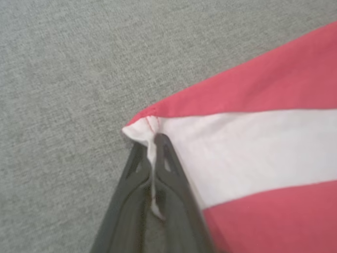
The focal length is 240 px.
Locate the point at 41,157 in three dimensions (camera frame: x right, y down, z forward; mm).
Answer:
(-52, 13, 94)

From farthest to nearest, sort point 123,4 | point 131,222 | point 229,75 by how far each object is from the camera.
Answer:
point 123,4 > point 229,75 > point 131,222

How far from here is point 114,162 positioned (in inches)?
3.82

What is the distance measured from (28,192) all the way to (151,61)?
0.267 ft

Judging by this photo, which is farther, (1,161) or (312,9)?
(312,9)

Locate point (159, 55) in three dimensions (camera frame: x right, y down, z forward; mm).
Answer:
(-5, -37, 123)

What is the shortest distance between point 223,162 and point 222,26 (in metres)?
0.081

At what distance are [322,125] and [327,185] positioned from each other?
2.8 cm

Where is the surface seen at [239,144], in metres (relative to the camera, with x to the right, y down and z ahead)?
(0.030, 0.007, 0.103)

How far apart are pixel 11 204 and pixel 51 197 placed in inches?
0.59

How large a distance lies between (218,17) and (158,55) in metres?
0.048

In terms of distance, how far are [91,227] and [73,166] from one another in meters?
0.025

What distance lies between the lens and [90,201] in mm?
90

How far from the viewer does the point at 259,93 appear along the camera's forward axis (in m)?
0.115

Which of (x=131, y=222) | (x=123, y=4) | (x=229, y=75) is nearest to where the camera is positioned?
(x=131, y=222)

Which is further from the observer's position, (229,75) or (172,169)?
(229,75)

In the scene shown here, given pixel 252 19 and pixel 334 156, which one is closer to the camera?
pixel 334 156

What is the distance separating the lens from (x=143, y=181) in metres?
0.078

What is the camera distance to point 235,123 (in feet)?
0.352

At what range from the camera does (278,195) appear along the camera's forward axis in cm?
9.3

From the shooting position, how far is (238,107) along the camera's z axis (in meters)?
0.111

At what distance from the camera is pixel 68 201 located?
8.9cm

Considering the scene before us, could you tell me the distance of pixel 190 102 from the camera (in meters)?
0.111
